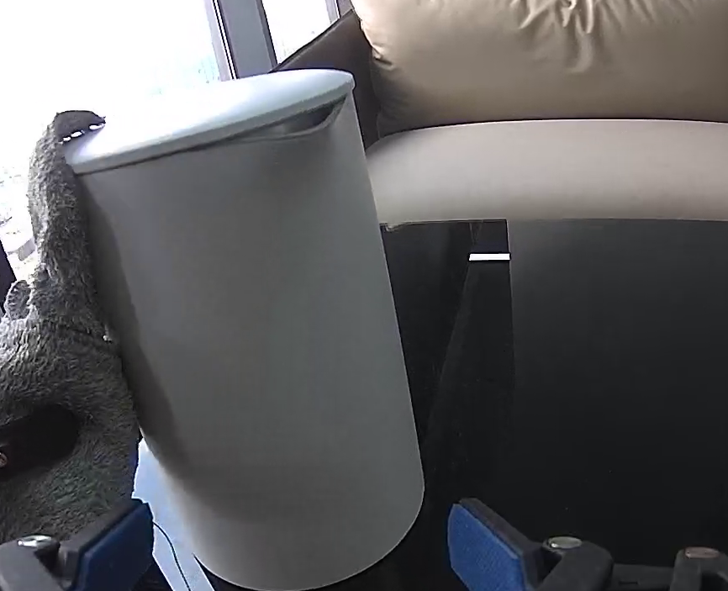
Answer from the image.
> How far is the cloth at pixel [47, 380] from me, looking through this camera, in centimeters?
About 22.7 centimeters
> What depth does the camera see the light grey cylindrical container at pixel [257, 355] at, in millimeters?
About 233 millimeters
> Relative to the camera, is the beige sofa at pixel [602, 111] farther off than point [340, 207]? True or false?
True
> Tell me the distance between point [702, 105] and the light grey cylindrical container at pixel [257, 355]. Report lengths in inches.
About 54.2 inches
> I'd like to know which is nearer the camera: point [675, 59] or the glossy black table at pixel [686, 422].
The glossy black table at pixel [686, 422]
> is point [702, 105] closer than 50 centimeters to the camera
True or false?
False
